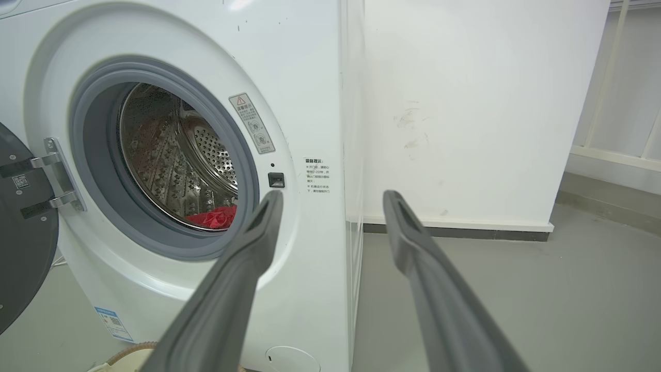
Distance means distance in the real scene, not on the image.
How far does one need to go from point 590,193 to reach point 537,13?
90.5cm

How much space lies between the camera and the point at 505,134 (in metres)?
0.805

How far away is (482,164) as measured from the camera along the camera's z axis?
0.853 metres

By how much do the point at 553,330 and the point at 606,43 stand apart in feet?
3.885

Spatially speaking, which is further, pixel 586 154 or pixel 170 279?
pixel 586 154

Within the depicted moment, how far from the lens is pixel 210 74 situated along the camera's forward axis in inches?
12.28

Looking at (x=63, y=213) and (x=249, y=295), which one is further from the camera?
(x=63, y=213)

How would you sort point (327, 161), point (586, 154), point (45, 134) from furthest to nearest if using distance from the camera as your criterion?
1. point (586, 154)
2. point (45, 134)
3. point (327, 161)

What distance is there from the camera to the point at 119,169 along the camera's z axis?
48.5cm

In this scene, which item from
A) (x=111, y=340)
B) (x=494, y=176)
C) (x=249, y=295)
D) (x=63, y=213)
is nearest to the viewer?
(x=249, y=295)

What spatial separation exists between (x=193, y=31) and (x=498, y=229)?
3.432ft

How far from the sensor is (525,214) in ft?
2.911

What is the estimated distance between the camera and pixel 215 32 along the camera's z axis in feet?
0.905

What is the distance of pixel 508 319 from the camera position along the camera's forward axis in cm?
63.5

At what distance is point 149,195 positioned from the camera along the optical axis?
1.766ft

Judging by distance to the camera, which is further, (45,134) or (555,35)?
(555,35)

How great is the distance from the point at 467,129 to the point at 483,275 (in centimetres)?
46.3

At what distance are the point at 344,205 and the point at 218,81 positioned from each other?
0.722 ft

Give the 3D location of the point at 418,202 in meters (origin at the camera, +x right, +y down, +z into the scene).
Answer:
(0.329, 0.074, 0.949)

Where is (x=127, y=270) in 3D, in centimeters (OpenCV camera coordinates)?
(-39.5, 17.2, 48.6)

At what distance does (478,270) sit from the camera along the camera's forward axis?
802 millimetres

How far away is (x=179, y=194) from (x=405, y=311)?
2.340 feet

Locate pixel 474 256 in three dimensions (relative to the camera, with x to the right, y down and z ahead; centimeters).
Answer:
(49.8, 25.2, 86.7)
